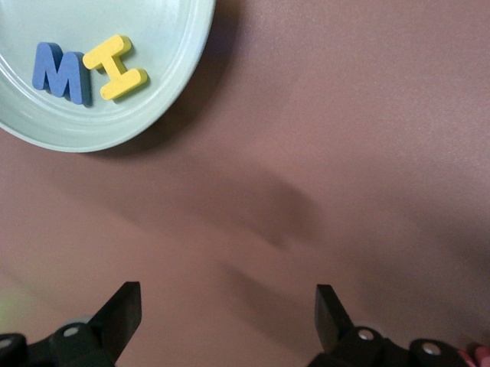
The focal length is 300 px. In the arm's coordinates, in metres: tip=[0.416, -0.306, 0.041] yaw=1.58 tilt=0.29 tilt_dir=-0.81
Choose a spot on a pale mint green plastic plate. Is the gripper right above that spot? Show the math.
Pale mint green plastic plate: at (167, 30)
Going straight down, the gripper lands at: (248, 254)
Offset right in the image ≈ -0.044 m
Offset up in the image ≈ 0.144 m
Image right, in the arm's axes = (cos(yaw), sin(yaw)) = (cos(1.58), sin(1.58)) = (-0.009, 1.000)
Image up, in the arm's axes = (-sin(yaw), cos(yaw)) = (-1.000, -0.009)
Move = offset right × image right + offset up × image up = -0.044 × (-0.009, 1.000) + 0.144 × (-1.000, -0.009) = (-0.144, -0.045) m
Goal = tip + move = (0.416, -0.306) + (-0.144, -0.045) = (0.272, -0.351) m
Distance to move = √((-0.144)² + (-0.045)²) = 0.151 m
Lined up (within 0.02 m)? 0.151 ≥ 0.02, so no
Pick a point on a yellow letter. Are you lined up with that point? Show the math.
Yellow letter: at (104, 56)
Going straight down, the gripper lands at: (248, 254)
Offset right in the image ≈ -0.082 m
Offset up in the image ≈ 0.132 m
Image right, in the arm's axes = (cos(yaw), sin(yaw)) = (cos(1.58), sin(1.58)) = (-0.009, 1.000)
Image up, in the arm's axes = (-sin(yaw), cos(yaw)) = (-1.000, -0.009)
Move = offset right × image right + offset up × image up = -0.082 × (-0.009, 1.000) + 0.132 × (-1.000, -0.009) = (-0.131, -0.083) m
Goal = tip + move = (0.416, -0.306) + (-0.131, -0.083) = (0.285, -0.389) m
Distance to move = √((-0.131)² + (-0.083)²) = 0.155 m
Lined up (within 0.02 m)? 0.155 ≥ 0.02, so no
